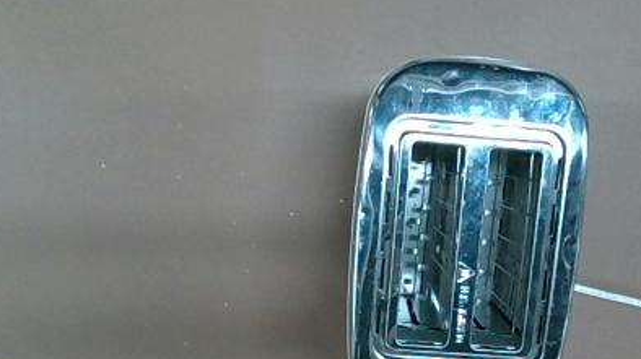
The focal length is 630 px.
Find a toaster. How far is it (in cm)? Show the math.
Location: (472, 260)
Opposite edges: (352, 230), (578, 249)
Apparent size = sqrt((578 - 352)^2 + (249 - 230)^2) = 227 px
Actual size ≈ 15.4 cm
Distance from the camera = focal length * actual size / apparent size = 630 * 15.4 / 227 = 42.7 cm
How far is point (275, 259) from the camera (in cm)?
60.3
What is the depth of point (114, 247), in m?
0.598
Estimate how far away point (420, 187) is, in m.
0.469
